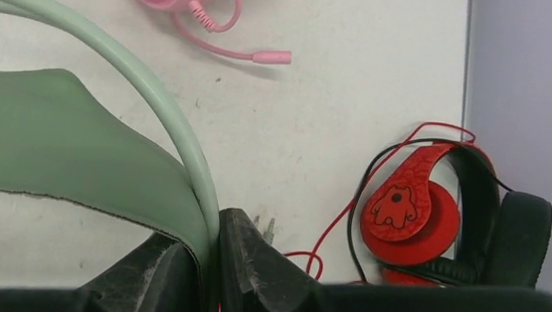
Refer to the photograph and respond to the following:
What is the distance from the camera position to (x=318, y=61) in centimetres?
42.8

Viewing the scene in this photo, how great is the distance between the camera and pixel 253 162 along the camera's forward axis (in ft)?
1.26

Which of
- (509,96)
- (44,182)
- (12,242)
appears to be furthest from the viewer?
(509,96)

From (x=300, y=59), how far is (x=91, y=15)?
0.637 feet

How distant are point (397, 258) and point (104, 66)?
0.30m

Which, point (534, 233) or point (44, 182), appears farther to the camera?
point (534, 233)

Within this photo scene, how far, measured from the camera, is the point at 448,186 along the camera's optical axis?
1.687 feet

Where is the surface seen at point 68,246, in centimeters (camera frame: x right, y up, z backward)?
(-15.2, -6.7, -29.8)

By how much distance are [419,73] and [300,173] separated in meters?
0.19

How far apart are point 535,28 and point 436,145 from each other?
0.749ft

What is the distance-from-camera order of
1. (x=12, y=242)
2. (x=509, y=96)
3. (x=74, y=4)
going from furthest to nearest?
1. (x=509, y=96)
2. (x=74, y=4)
3. (x=12, y=242)

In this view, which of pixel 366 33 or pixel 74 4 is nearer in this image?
pixel 74 4

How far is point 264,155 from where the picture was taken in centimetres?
39.1

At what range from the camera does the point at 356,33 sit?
0.46m

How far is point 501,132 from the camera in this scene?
566 mm

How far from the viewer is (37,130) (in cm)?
10.3

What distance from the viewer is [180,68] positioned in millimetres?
352

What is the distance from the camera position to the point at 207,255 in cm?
11.2

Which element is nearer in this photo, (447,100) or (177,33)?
(177,33)

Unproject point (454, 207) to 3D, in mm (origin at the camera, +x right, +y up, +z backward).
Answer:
(152, -45, -399)

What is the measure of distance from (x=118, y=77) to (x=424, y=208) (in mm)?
275

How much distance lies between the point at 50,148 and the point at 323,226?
1.128 ft

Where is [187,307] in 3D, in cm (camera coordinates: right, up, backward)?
(-2.0, -3.4, -9.5)
